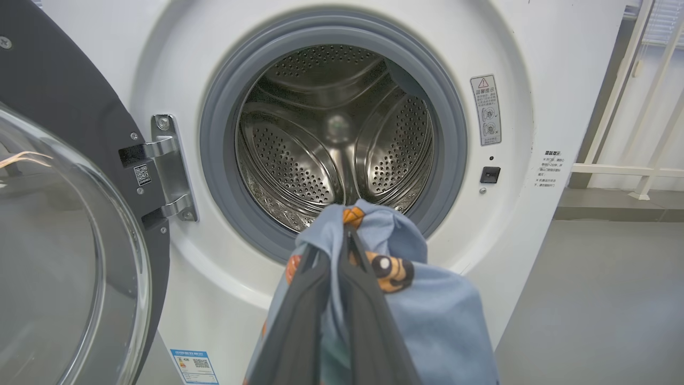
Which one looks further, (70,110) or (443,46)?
(443,46)

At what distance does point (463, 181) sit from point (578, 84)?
162mm

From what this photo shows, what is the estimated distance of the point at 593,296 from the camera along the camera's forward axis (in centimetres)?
73.1

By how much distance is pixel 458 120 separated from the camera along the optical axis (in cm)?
31.3

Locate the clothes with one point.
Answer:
(427, 305)

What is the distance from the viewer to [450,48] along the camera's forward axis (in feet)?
0.918

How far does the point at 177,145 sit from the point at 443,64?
33.0 cm

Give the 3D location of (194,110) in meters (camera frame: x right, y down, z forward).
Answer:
(-0.172, -0.088, 0.310)

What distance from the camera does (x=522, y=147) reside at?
31.8 cm

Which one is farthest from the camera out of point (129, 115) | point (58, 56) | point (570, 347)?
point (570, 347)

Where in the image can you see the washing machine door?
(54, 240)

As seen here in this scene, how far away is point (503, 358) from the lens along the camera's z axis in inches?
22.02

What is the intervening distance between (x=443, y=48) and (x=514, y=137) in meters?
0.141

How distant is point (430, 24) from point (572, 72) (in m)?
0.165

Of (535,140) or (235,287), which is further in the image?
(235,287)

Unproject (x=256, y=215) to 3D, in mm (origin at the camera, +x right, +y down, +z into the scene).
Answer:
(-131, 47, 414)

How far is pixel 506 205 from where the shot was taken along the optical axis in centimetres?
35.0

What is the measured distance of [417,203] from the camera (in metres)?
0.394

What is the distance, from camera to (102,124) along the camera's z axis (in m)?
0.235
